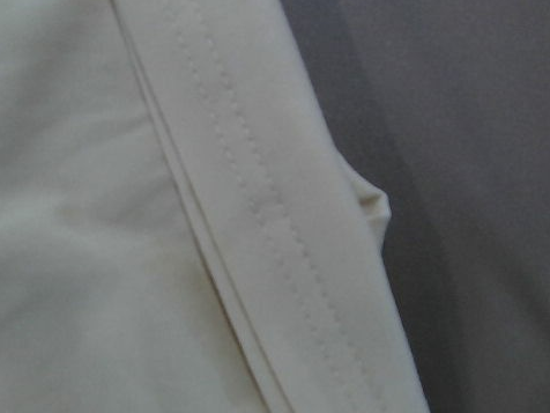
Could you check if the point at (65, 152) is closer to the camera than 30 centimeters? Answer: Yes.
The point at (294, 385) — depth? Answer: Roughly 13.1 centimeters.
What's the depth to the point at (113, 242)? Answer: Roughly 13.7 centimeters.
